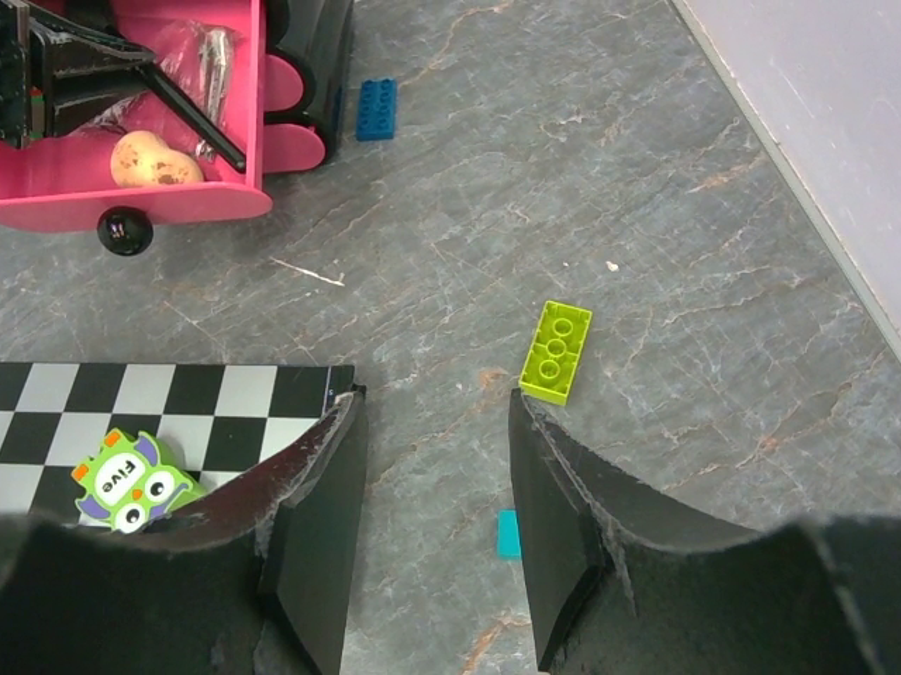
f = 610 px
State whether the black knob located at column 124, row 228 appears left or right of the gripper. Left
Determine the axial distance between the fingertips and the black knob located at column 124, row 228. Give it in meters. 0.195 m
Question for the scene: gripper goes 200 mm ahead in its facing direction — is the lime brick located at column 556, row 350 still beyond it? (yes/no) No
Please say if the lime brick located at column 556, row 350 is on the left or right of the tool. Right
